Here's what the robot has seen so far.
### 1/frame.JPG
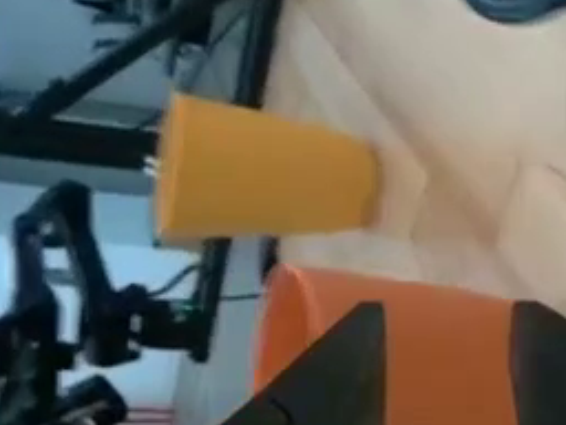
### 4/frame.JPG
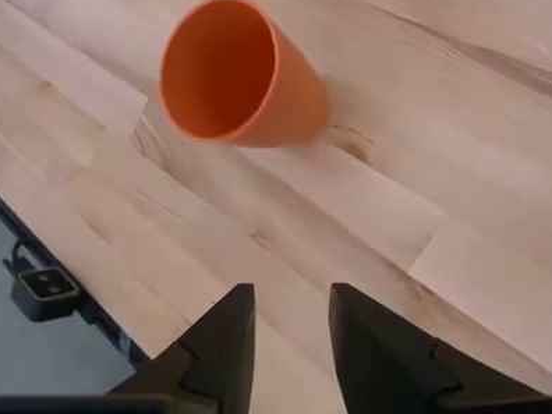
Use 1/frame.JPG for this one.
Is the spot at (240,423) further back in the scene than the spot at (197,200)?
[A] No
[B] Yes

A

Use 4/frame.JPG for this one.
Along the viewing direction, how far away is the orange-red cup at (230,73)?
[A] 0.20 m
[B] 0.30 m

B

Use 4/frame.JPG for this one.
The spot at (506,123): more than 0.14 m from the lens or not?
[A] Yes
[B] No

A

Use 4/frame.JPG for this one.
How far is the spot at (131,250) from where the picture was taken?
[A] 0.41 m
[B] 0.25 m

A

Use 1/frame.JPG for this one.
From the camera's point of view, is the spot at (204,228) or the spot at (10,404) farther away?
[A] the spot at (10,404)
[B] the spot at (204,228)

A

